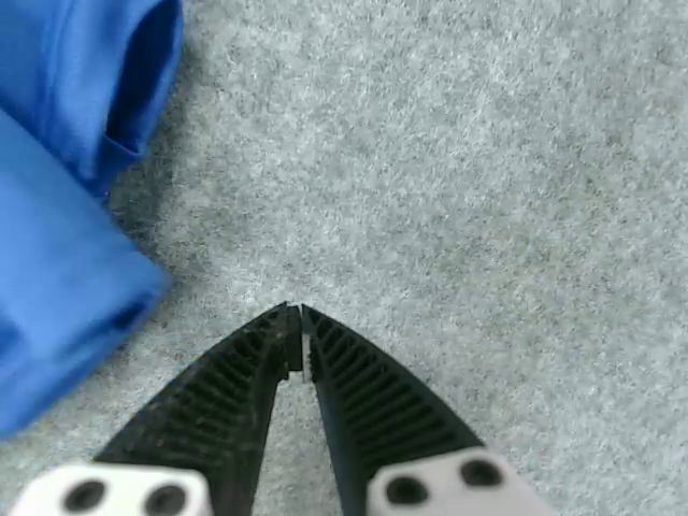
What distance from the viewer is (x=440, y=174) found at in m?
0.176

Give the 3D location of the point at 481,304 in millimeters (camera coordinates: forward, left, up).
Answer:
(190, -55, -21)

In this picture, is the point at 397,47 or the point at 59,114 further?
the point at 397,47

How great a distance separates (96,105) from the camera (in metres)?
0.133

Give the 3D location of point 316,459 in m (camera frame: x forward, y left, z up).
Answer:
(0.192, 0.008, -0.081)

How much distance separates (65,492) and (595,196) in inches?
7.56

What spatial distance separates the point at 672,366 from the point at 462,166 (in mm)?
130

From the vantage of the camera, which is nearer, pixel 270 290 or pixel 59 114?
pixel 59 114

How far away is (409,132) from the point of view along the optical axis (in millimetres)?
170

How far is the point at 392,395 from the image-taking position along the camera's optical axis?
9.8 cm

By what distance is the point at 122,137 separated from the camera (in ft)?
0.480

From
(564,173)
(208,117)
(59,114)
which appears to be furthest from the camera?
(564,173)

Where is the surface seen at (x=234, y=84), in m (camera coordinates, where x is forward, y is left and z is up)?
(0.157, 0.033, 0.054)

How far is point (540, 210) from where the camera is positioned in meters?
0.188

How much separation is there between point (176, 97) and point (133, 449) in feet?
0.365

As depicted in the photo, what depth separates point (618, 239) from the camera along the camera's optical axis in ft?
0.639

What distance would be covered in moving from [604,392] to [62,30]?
236 mm

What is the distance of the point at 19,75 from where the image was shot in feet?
0.472

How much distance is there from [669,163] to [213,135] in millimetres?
171

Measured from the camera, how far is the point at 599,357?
0.673 ft

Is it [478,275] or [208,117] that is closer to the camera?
[208,117]

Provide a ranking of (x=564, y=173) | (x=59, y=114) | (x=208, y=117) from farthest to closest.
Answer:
(x=564, y=173) > (x=208, y=117) > (x=59, y=114)
